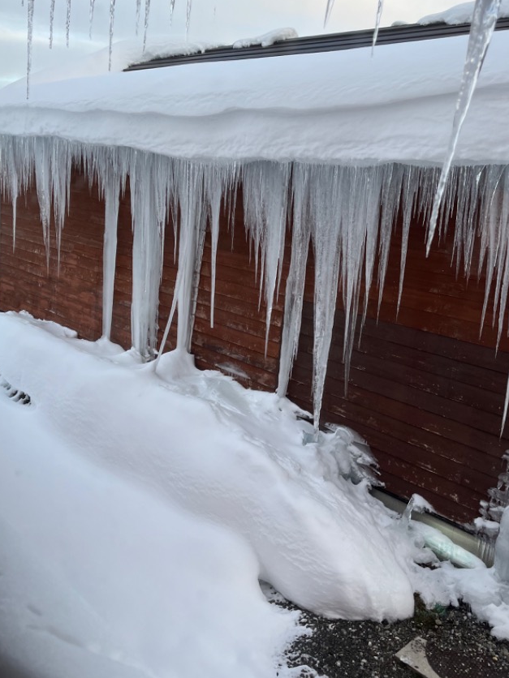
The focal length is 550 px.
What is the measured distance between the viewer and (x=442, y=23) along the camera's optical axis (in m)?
5.41

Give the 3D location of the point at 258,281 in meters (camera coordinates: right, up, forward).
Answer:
(0.04, 0.54, 5.18)

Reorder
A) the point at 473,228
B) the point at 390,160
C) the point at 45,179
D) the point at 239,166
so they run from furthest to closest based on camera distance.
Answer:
the point at 45,179 → the point at 239,166 → the point at 473,228 → the point at 390,160

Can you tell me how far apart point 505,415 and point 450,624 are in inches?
53.4

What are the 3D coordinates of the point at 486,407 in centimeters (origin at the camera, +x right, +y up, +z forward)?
(163, -48, 386)

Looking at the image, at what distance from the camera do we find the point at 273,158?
11.4 feet

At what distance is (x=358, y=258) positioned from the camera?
396 cm

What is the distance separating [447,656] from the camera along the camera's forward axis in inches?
128

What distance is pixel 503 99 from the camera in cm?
250

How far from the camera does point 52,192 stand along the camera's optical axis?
726cm

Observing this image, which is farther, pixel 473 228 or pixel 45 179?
pixel 45 179

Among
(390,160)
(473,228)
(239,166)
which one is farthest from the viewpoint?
(239,166)

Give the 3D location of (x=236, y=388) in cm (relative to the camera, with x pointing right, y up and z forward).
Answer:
(-17, -47, 534)

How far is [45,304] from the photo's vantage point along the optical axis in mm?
7835

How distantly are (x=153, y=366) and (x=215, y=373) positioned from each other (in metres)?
0.62

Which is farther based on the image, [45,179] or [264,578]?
[45,179]

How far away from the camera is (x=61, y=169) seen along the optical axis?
615 cm

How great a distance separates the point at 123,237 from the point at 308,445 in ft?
11.1

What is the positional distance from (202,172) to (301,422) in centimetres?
229

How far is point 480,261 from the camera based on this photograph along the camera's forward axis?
3.60m

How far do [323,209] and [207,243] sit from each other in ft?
6.43

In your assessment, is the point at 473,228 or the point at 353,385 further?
the point at 353,385

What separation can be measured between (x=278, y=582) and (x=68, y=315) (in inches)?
192
